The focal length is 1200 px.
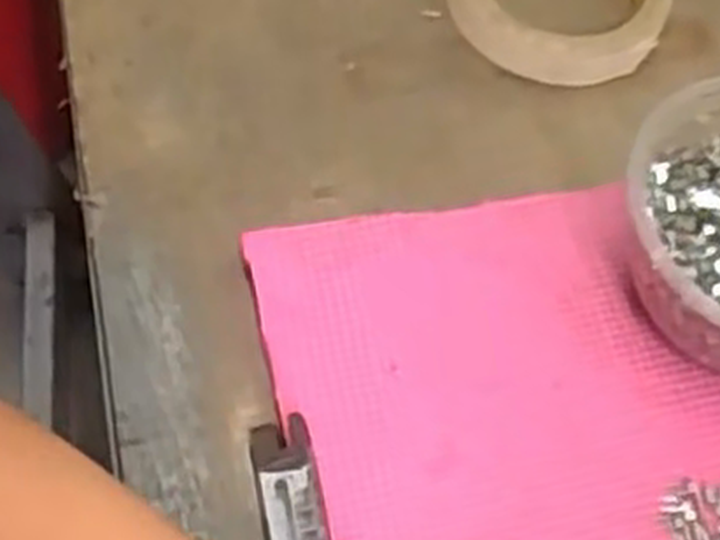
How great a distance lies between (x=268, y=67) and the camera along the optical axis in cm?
52.4

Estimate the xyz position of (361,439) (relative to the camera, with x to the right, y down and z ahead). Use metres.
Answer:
(0.000, 0.059, 0.432)

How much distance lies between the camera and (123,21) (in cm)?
52.7

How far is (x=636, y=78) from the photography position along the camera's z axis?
1.763 feet

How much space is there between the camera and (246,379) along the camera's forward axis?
44.6 centimetres

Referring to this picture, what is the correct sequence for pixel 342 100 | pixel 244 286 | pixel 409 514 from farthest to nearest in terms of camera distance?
1. pixel 342 100
2. pixel 244 286
3. pixel 409 514

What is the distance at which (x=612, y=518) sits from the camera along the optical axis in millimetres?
426

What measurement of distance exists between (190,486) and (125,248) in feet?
0.333

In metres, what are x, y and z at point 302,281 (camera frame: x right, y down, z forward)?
(-0.022, 0.004, 0.457)

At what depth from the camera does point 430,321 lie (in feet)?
1.488

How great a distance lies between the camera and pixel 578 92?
1.747ft

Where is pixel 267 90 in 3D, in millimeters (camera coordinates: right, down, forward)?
(-40, -78, 516)

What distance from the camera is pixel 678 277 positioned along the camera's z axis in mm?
424

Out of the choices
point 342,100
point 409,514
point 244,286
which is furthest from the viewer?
point 342,100

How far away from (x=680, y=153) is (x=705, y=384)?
8.6 cm

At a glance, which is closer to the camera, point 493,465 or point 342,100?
point 493,465

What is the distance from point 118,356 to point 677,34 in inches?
11.45

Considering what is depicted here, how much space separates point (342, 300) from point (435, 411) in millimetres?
54

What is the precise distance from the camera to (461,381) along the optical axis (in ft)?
1.456

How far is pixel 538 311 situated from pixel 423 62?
0.438 feet

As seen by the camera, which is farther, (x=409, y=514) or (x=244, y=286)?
(x=244, y=286)

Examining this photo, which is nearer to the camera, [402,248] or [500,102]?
[402,248]

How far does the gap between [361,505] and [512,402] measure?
0.220 ft
